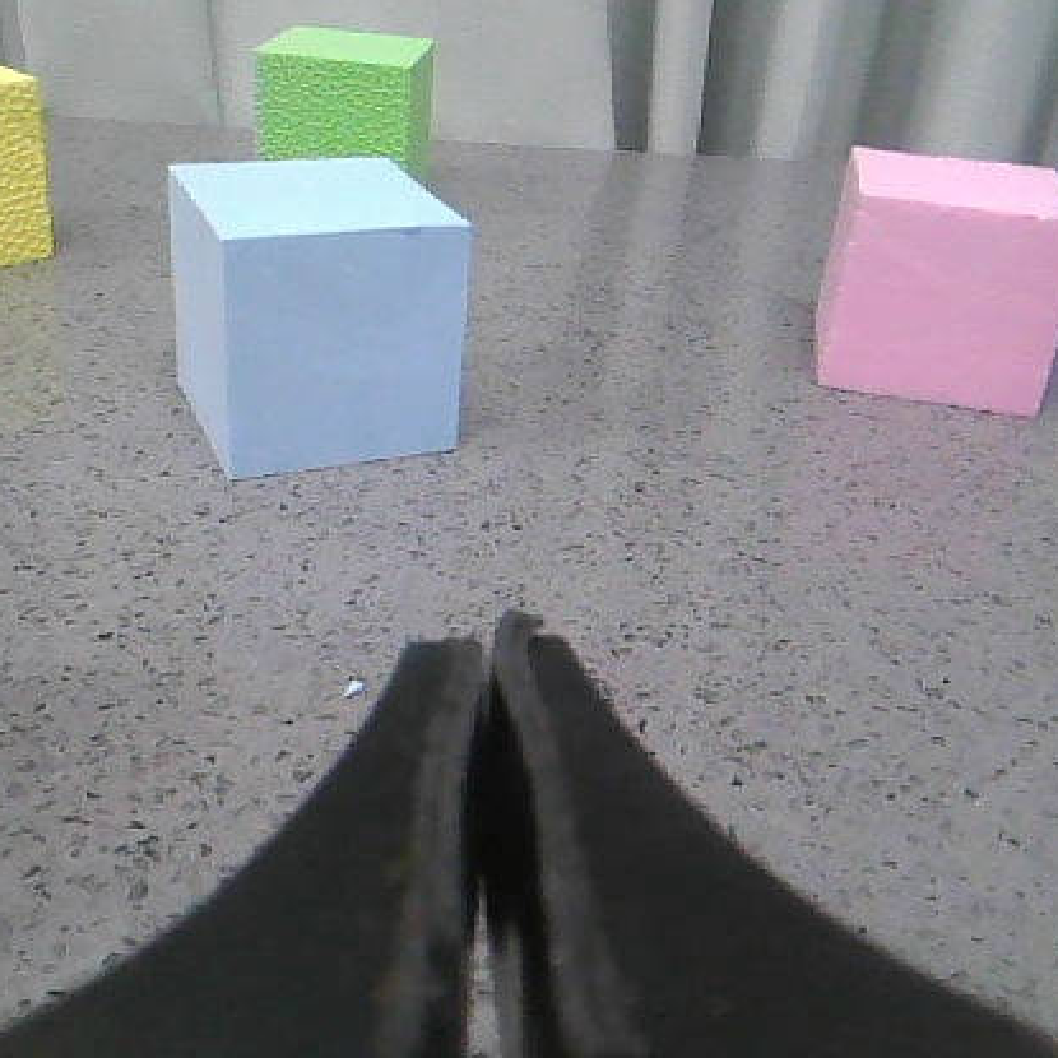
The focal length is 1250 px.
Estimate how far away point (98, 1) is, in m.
0.58
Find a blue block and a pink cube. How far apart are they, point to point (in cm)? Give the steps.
Blue block: pixel (319, 271), depth: about 28.5 cm
Pink cube: pixel (954, 258), depth: about 35.1 cm
Gap across the image: about 17.0 cm
Depth gap = 35.1 - 28.5 = 6.6 cm
Straight-line distance = sqrt(gap across the image^2 + depth gap^2) = sqrt(17.0^2 + 6.6^2) = 18.2 cm
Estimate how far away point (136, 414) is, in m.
0.33
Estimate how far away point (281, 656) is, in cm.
24.0
